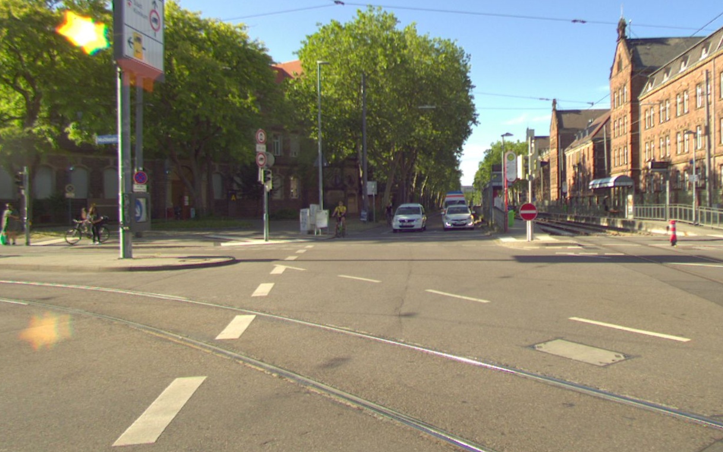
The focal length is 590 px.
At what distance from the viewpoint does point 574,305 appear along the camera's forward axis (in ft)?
27.6

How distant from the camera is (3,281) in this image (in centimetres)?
1420

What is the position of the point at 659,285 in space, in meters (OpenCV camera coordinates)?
(5.38, 1.05, 10.28)

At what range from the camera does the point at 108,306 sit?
10077mm

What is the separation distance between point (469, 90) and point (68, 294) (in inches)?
2240

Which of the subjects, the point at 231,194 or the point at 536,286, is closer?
the point at 536,286

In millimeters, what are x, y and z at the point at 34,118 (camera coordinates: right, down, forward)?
(-16102, -5205, 30894)

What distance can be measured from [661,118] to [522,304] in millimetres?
62977

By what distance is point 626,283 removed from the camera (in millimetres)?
10571

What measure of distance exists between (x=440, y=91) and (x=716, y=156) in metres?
24.4

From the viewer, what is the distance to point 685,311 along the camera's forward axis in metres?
7.71

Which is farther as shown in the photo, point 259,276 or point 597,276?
point 259,276

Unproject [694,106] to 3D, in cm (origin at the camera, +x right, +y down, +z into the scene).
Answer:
(3116, -1085, 5251)

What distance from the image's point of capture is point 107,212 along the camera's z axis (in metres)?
50.3

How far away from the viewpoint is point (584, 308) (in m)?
8.12

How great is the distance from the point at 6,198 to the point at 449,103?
121 feet

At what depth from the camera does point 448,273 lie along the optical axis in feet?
42.2

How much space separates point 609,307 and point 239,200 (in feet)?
196

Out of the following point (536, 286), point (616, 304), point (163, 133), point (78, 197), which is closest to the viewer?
point (616, 304)

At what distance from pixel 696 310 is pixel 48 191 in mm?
52675

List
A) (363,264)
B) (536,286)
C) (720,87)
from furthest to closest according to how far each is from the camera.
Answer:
1. (720,87)
2. (363,264)
3. (536,286)

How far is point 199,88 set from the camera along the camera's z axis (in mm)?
33242

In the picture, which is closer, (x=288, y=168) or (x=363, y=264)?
(x=363, y=264)
